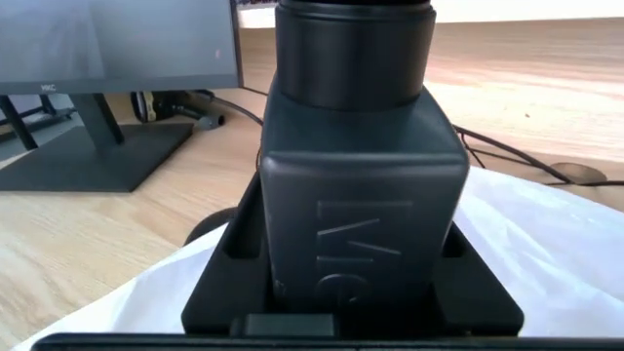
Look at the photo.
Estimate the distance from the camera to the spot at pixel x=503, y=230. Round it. About 0.18 m
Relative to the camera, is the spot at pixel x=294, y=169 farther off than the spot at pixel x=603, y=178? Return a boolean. False
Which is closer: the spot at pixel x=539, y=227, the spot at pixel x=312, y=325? The spot at pixel x=312, y=325
